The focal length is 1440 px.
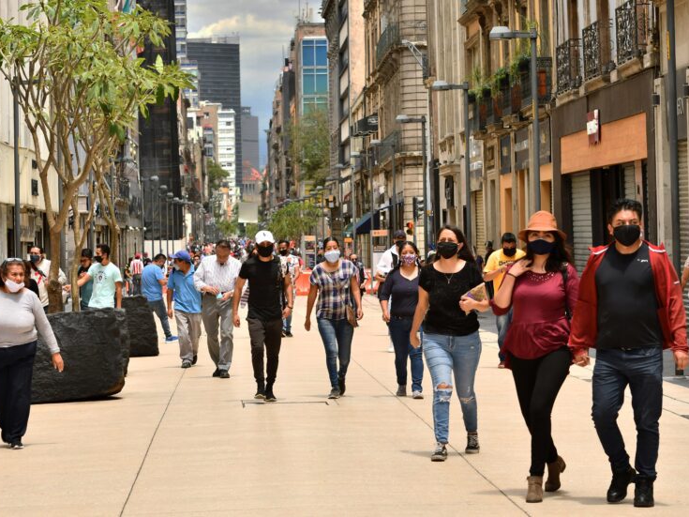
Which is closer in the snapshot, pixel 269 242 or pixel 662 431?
pixel 662 431

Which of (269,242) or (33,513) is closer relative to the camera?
(33,513)

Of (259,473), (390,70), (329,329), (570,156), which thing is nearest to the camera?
(259,473)

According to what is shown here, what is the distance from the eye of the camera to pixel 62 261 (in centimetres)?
5278

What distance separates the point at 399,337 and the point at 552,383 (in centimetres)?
672

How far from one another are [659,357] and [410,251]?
733 cm

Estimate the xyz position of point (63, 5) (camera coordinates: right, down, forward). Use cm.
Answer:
(-379, -341, 1931)

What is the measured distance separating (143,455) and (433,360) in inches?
92.1

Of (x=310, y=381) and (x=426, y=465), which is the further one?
(x=310, y=381)

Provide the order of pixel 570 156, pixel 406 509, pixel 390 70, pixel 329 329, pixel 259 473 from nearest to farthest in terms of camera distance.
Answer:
pixel 406 509 < pixel 259 473 < pixel 329 329 < pixel 570 156 < pixel 390 70

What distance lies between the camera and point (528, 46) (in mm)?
35795

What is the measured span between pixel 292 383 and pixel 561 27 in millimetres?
18821

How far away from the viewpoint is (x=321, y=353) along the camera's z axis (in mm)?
22966

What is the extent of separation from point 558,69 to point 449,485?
25.4 meters

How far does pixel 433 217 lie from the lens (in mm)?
60257

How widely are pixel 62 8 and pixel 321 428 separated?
9071mm

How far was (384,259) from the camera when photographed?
20506 millimetres

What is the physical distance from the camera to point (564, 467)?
917 cm

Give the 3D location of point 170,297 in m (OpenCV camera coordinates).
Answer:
(-2.56, 0.58, 21.02)

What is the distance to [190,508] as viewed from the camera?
8484mm

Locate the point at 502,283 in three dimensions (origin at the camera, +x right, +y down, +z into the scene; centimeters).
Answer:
(100, 16, 906)

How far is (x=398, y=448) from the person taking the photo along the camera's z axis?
1111 centimetres

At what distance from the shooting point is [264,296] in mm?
15485
